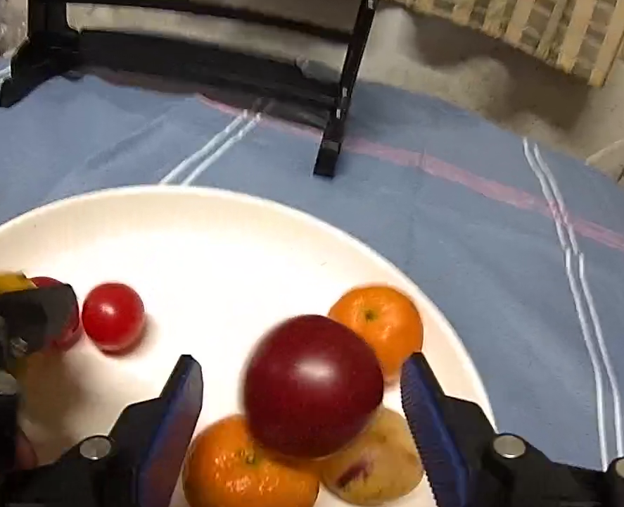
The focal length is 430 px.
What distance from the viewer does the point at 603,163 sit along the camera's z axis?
0.870 meters

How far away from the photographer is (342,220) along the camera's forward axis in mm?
300

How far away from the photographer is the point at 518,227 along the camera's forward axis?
325 mm

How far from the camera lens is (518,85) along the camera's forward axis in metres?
0.874

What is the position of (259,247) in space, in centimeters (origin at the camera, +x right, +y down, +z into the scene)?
(-2.8, -0.3, 22.6)

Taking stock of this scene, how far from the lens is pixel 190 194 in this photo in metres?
0.226

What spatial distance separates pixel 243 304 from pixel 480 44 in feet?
2.990

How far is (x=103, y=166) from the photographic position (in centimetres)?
28.0

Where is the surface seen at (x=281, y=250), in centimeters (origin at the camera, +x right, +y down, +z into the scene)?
(-1.6, -0.2, 22.5)

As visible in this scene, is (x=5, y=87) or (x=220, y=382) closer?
(x=220, y=382)

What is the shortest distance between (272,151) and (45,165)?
18.7 cm

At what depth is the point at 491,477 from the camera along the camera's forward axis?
7.0 cm

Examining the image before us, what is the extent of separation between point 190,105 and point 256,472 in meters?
0.355

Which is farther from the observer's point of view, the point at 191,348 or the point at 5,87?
the point at 5,87

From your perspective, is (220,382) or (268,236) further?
(268,236)

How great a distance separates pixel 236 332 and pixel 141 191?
92 mm

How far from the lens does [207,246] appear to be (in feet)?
0.731
